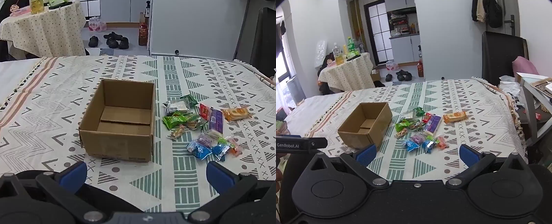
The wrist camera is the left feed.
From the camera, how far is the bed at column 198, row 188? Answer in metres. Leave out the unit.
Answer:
0.358
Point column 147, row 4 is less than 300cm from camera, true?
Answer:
yes
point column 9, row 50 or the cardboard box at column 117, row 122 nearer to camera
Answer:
cardboard box at column 117, row 122
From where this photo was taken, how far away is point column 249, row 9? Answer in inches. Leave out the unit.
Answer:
51.0
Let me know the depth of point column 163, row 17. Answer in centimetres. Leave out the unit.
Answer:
156.6
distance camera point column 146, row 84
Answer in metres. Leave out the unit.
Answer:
0.483
